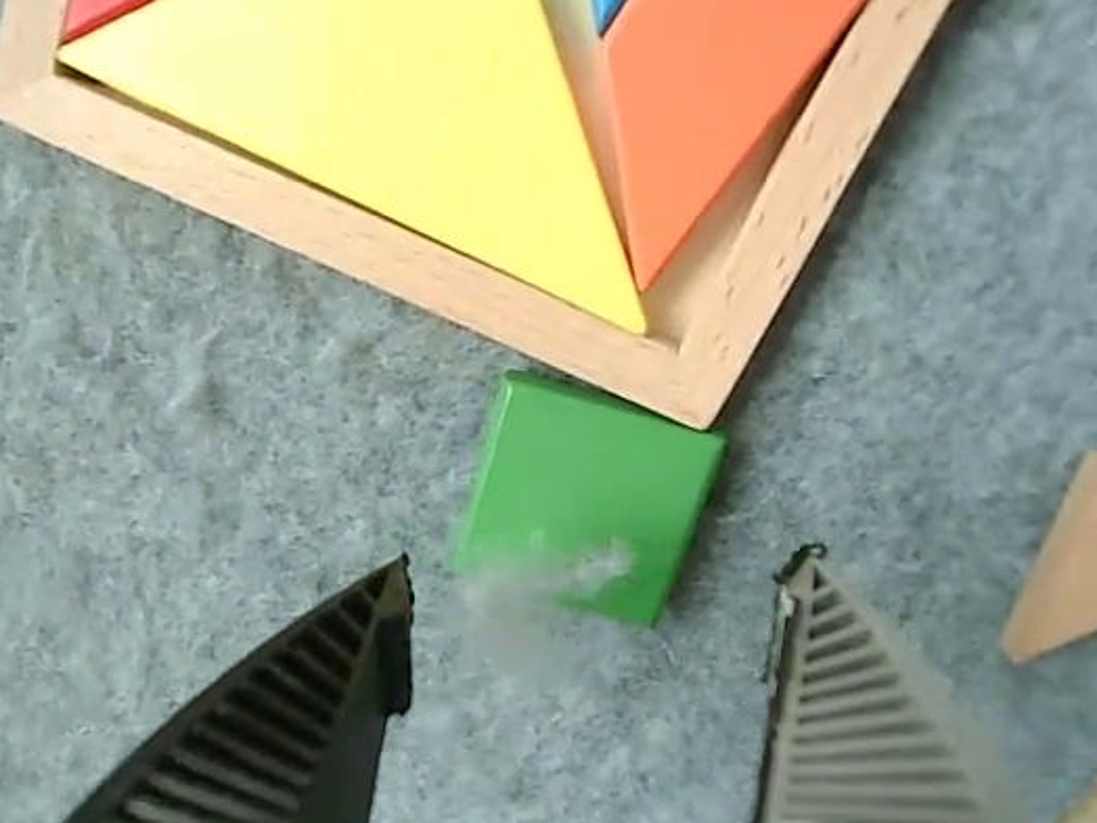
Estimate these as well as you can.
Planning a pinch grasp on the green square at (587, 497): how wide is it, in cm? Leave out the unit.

3.5

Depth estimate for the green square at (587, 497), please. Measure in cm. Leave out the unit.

14.6

